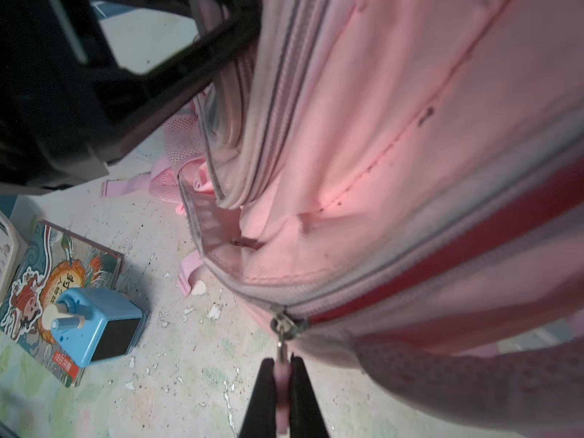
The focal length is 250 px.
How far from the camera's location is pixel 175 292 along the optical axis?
11.90 inches

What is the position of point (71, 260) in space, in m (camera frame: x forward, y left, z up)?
(0.372, 0.351, -0.062)

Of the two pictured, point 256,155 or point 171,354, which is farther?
point 171,354

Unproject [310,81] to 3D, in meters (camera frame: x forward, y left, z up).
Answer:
(0.078, -0.006, 0.040)

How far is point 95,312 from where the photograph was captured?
0.252 meters

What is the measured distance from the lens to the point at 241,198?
0.120 metres

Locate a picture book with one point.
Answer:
(55, 296)

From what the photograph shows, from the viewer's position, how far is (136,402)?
0.923ft

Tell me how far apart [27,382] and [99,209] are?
26.4cm

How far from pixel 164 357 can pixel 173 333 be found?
27mm

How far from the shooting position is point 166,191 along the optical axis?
0.343 metres

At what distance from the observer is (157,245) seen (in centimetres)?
33.0

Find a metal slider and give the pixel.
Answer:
[283,325]

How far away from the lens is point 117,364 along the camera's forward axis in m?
0.303

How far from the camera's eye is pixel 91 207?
393 mm

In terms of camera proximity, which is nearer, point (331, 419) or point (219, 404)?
point (331, 419)

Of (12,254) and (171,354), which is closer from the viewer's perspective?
(171,354)

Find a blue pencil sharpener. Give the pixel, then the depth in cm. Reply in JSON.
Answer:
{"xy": [95, 325], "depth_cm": 24.7}

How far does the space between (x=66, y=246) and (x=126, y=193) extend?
134 millimetres
